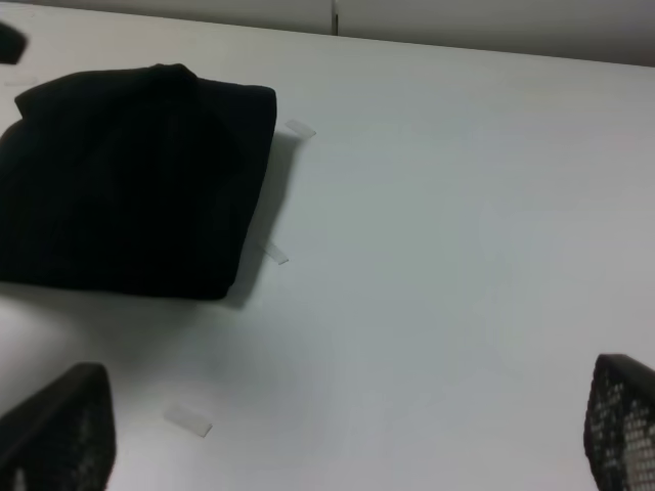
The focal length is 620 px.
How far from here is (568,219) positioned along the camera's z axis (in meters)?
0.510

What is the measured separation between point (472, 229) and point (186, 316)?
0.762ft

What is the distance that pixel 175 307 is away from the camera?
0.450 metres

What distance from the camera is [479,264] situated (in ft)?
1.569

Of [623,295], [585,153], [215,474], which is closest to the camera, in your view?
[215,474]

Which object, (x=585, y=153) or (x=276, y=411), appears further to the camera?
(x=585, y=153)

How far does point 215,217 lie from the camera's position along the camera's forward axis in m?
0.467

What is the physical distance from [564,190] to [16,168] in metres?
0.448

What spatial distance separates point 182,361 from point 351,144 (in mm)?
253

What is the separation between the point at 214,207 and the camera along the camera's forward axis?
0.472m

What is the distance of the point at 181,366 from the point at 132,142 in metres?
0.181

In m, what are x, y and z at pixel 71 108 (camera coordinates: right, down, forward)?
(-0.204, -0.109, 0.497)

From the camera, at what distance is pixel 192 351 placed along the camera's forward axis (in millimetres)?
427

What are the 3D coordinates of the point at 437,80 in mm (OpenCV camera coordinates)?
(108, -167, 630)

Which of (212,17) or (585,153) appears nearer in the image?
(585,153)

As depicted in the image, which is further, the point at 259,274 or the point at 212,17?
the point at 212,17

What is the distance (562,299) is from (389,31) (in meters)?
0.367

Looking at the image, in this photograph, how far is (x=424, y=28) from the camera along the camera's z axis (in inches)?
26.46

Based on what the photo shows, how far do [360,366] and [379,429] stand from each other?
0.147ft

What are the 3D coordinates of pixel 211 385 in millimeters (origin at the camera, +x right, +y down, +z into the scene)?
(-78, 91, 411)

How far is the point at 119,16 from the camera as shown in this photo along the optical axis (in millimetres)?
697

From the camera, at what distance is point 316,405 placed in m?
0.402

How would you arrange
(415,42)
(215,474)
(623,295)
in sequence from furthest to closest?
(415,42), (623,295), (215,474)
